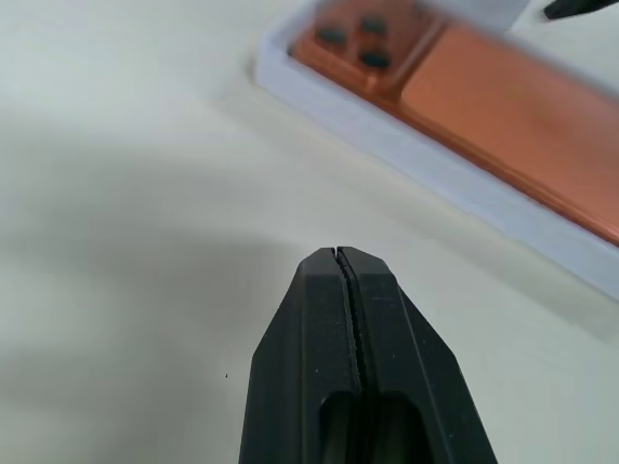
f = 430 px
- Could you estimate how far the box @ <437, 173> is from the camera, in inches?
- It's roughly 6.7 inches from the lens.
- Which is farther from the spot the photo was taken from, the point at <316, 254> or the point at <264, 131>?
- The more distant is the point at <264, 131>.
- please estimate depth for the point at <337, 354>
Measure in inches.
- Looks like 2.4 inches.
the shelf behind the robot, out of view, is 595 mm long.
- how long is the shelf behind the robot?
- 595 mm
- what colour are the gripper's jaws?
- they're black or very dark grey.
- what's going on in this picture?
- a dark gripper with its jaws closed is over a pale surface, with a blurry orange-brown object with a light border near the top right.
